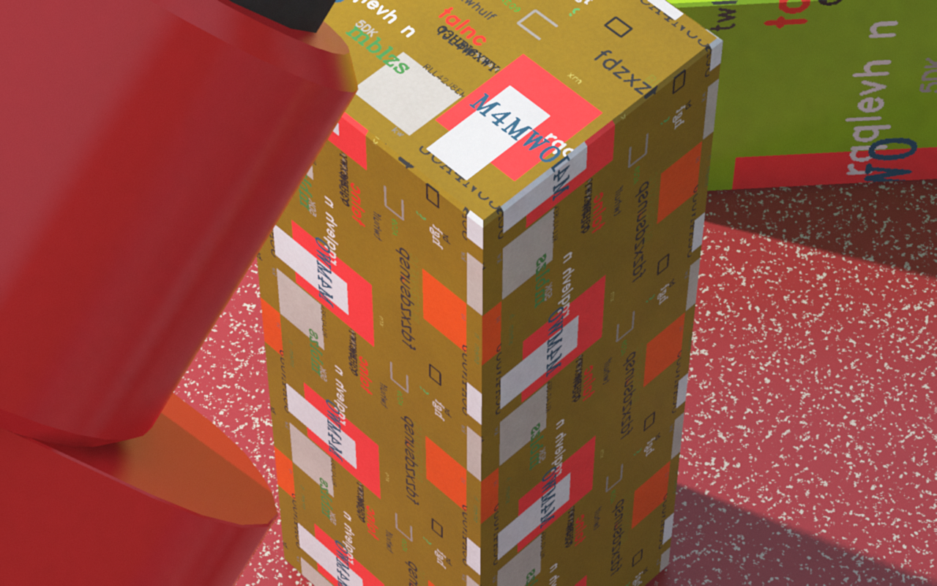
### How far back from the lens is pixel 588,437, in centimetres?
64 cm

### Please report the distance between the lens and the box at 493,295. [centimetres]
56 cm

### please estimate depth for pixel 463,579
[centimetres]
65 cm

### How much distance separates the camera from pixel 200,554, in centimetres?
33 cm

### How far is pixel 708,340 from where the picture was taken, in centimetres?
77 cm

### Taking pixel 170,405 as the reference, how far behind it is pixel 413,78 in depth, in centimetres?
20 cm

### What is the depth value of pixel 686,306, in centimetres?
64 cm

